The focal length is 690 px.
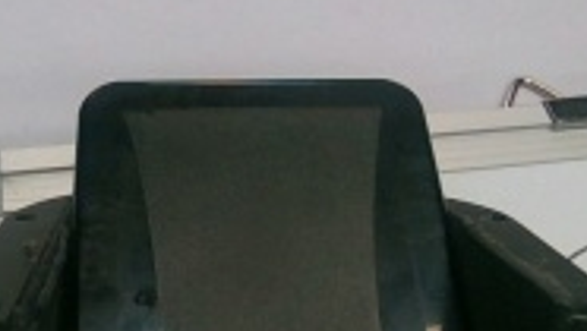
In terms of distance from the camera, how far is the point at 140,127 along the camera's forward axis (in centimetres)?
9.2

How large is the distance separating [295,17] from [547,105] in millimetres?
76

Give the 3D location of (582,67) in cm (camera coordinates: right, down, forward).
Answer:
(8.6, -2.9, 22.8)

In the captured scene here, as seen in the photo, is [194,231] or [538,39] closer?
[194,231]

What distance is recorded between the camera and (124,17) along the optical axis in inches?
8.03

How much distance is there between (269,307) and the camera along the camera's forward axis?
8.0 centimetres

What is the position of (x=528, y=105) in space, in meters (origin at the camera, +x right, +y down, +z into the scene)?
(0.060, -0.015, 0.193)

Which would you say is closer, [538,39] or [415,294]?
[415,294]

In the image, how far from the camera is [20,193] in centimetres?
14.9

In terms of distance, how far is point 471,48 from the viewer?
22.4 cm

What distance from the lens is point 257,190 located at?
0.088 metres

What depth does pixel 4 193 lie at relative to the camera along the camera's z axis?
0.487 feet

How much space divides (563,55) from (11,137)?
0.167 m

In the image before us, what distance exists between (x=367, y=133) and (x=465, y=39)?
0.141 m

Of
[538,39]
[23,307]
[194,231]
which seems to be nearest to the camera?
[23,307]

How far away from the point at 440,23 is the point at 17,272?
182 mm

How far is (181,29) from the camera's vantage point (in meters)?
0.205
